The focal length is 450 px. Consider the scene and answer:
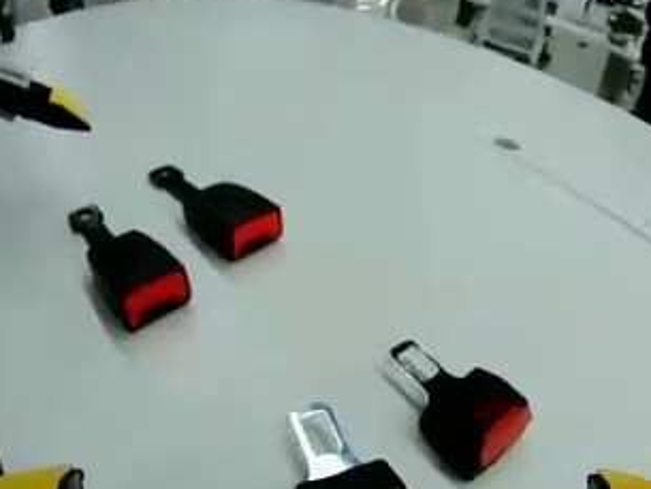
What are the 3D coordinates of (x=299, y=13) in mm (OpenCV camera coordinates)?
(-74, -691, 1235)

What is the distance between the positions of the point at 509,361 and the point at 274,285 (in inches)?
6.65

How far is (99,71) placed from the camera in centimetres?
69.6

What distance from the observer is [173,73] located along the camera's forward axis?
687 millimetres

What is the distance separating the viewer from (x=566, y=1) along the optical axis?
151.40 inches

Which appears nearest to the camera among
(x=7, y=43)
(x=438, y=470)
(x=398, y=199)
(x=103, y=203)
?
(x=438, y=470)

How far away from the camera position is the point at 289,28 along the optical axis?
1.039 metres

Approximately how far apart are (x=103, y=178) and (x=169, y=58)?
460 millimetres

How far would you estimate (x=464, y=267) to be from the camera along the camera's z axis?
1.149 feet

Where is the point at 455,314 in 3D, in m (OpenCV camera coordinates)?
(0.092, 0.049, 0.308)

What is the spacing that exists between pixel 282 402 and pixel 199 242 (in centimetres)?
15.5

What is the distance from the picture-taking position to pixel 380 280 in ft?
1.075

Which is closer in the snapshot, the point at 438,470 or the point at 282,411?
the point at 438,470

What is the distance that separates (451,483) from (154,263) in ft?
0.709

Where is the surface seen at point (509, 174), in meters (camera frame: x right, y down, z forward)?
(0.215, -0.083, 0.498)

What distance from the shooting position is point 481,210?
0.424m

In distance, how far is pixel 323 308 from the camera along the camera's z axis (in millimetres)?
301

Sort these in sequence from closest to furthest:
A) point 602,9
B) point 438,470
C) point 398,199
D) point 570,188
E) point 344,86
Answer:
point 438,470, point 398,199, point 570,188, point 344,86, point 602,9

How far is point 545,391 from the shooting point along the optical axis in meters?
0.259

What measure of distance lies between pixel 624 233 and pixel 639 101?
2.422 m

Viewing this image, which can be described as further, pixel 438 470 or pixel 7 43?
pixel 7 43

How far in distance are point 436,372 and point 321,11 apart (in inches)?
52.91

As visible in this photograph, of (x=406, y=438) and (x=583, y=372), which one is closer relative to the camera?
(x=406, y=438)
